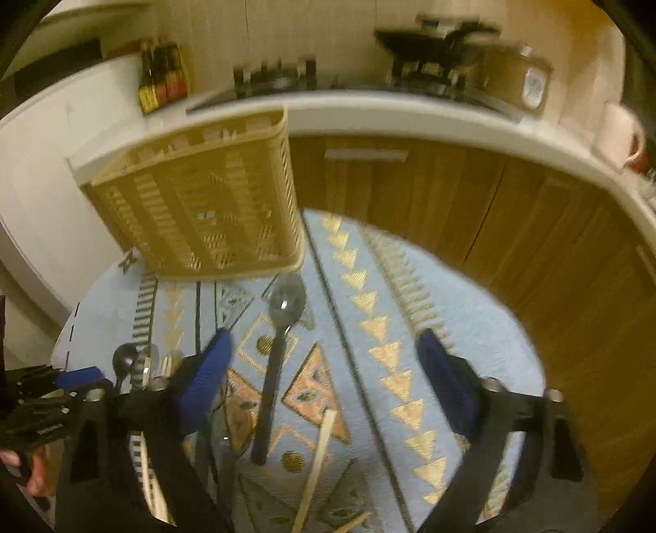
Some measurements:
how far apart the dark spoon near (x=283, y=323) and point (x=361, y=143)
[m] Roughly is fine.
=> From the dark spoon near (x=283, y=323) to point (x=361, y=143) it is 0.33 m.
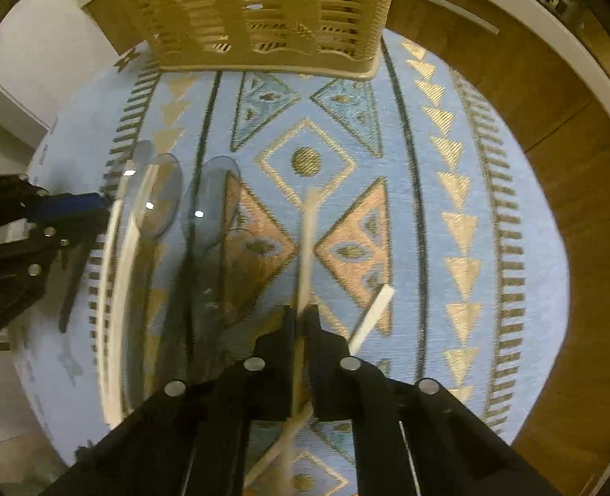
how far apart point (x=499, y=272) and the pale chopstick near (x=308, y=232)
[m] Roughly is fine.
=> From point (x=499, y=272) to the pale chopstick near (x=308, y=232) it is 0.13 m.
